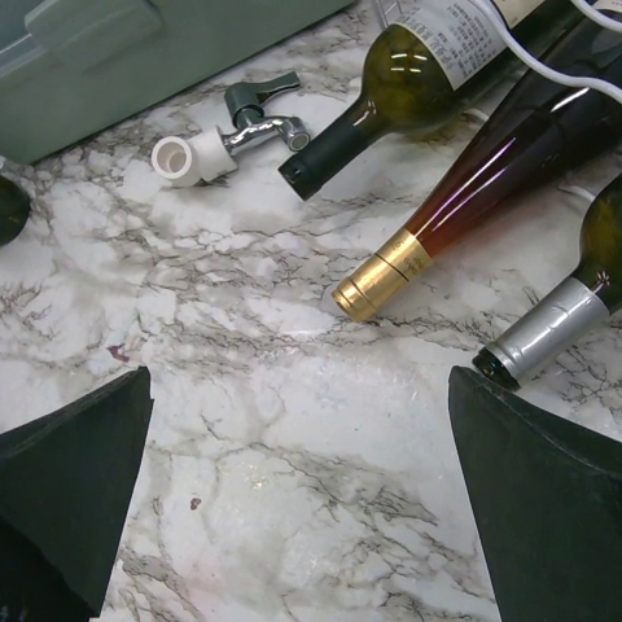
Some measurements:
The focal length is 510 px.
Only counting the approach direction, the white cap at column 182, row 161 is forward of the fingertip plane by 28 cm.
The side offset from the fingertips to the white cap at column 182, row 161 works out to 10 cm left.
